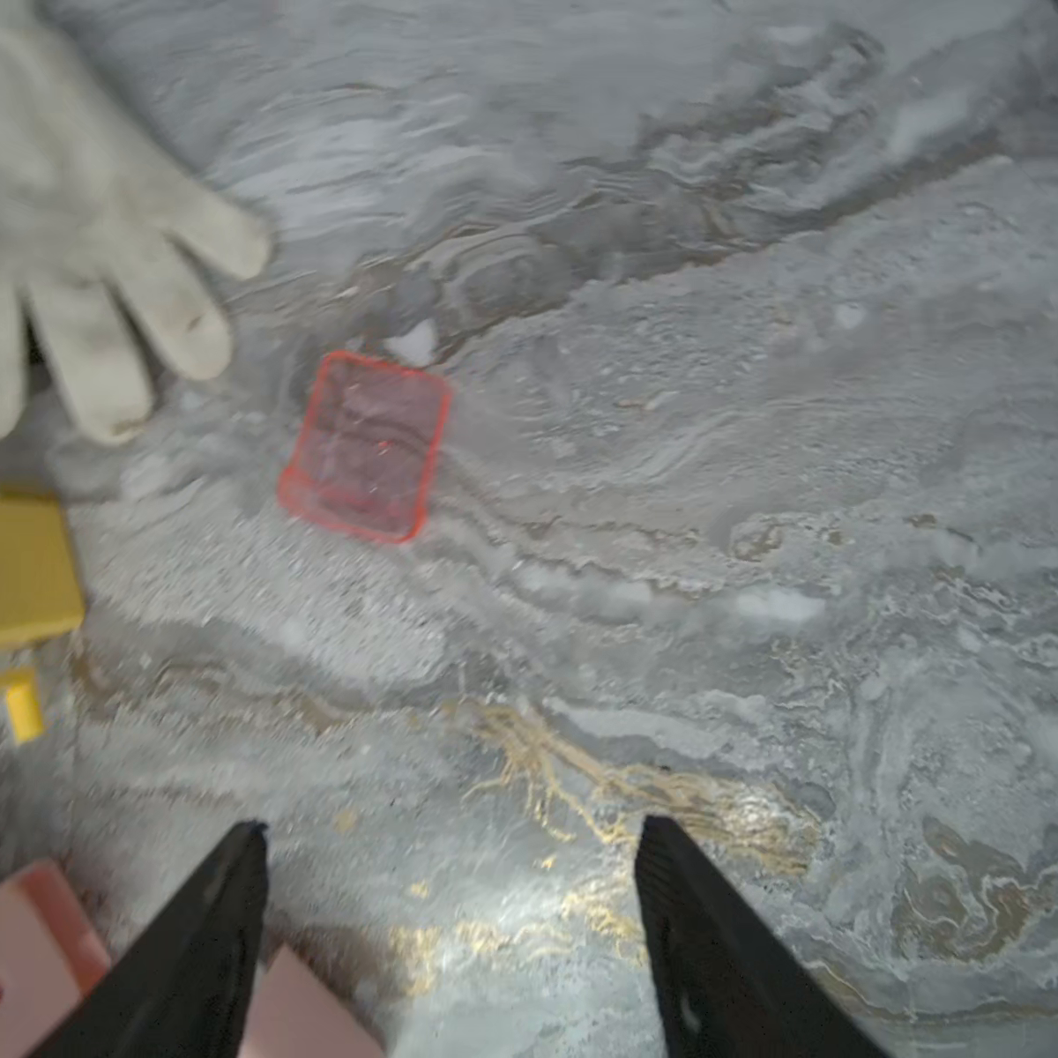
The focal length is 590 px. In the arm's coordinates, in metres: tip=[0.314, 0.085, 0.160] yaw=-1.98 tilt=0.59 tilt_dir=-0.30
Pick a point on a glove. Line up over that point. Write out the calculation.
Glove: at (6, 182)
Where the gripper would land: (488, 698)
Offset right in the image ≈ -0.204 m
Offset up in the image ≈ 0.198 m
Image right, in the arm's axes = (cos(yaw), sin(yaw)) = (cos(-1.98), sin(-1.98)) = (-0.398, -0.917)
Image up, in the arm's axes = (-sin(yaw), cos(yaw)) = (0.917, -0.398)
Move = offset right × image right + offset up × image up = -0.204 × (-0.398, -0.917) + 0.198 × (0.917, -0.398) = (0.263, 0.108) m
Goal = tip + move = (0.314, 0.085) + (0.263, 0.108) = (0.577, 0.193) m
Distance to move = √(0.263² + 0.108²) = 0.284 m
Lined up before the move (within 0.02 m)? 0.284 ≥ 0.02, so no
